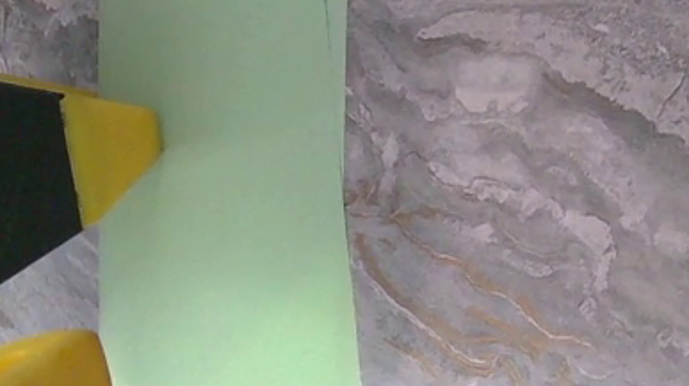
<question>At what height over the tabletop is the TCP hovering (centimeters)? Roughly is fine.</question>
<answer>8</answer>
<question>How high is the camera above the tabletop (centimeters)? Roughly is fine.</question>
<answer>15</answer>
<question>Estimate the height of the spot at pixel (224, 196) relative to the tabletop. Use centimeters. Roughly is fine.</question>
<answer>0</answer>
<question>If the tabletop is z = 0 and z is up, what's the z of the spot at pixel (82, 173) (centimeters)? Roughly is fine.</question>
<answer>6</answer>
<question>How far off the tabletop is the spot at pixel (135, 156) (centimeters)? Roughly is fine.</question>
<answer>4</answer>
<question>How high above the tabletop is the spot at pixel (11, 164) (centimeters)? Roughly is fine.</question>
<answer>7</answer>
